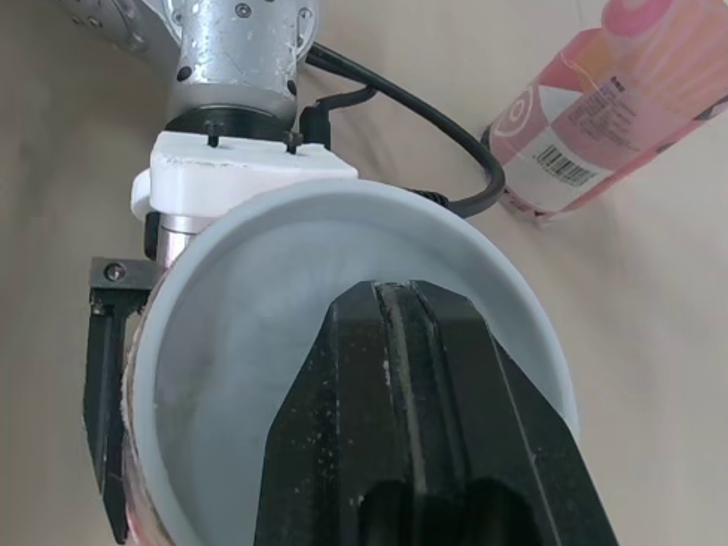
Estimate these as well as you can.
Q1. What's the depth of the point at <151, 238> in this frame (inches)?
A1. The point at <151, 238> is at a depth of 6.2 in.

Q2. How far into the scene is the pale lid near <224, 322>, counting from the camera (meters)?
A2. The distance between the lens and the pale lid near <224, 322> is 0.097 m.

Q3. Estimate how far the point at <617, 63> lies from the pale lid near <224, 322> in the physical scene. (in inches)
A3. The segment joining the pale lid near <224, 322> and the point at <617, 63> has a length of 7.7 in.

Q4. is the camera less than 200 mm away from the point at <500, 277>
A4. yes

